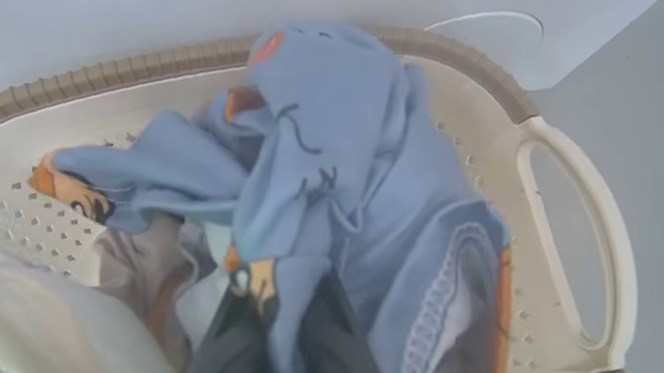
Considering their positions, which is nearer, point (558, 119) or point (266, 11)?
point (266, 11)

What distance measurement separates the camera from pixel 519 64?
0.321 meters

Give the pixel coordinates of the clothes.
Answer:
[339, 155]

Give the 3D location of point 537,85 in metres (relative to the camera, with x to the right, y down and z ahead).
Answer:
(0.152, -0.075, 0.361)

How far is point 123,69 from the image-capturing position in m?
0.203

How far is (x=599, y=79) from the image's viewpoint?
1.223 ft

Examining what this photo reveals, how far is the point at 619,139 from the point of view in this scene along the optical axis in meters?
0.361

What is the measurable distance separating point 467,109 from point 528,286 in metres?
0.091

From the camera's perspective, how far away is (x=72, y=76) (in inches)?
7.92

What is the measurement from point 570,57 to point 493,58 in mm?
68

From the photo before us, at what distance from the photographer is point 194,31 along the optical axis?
199 mm

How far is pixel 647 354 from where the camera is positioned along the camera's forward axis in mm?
323

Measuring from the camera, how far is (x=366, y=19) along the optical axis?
22.5 cm

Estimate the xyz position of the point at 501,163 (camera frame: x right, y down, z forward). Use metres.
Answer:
(0.082, -0.011, 0.234)

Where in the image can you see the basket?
(579,224)

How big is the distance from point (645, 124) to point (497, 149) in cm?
20.5

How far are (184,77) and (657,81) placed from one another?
14.15 inches
